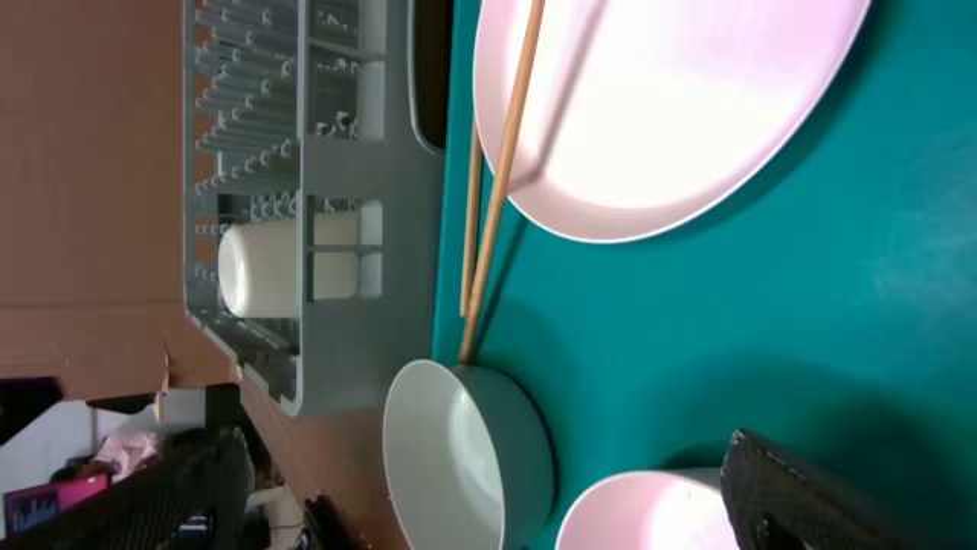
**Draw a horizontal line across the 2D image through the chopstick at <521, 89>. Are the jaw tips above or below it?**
In the 2D image, the jaw tips are below the chopstick at <521, 89>.

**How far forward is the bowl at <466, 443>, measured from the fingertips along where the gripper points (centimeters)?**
Approx. 17.4 centimeters.

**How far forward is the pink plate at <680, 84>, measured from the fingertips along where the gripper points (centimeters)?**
Approx. 14.1 centimeters.

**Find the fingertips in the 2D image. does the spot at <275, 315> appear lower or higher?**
In the 2D image, the spot at <275, 315> appears higher than the fingertips.

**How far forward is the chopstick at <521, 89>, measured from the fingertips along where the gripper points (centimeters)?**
Approx. 17.0 centimeters.

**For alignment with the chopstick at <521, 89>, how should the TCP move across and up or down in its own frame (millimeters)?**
Go 16 millimeters right and 53 millimeters up.

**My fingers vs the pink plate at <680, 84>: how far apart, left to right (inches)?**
Something like 3.1 inches right.

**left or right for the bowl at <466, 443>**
Looks like left.

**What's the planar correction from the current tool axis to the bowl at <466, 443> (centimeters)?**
It's 1.3 centimeters left and 16.3 centimeters down in the gripper's frame.

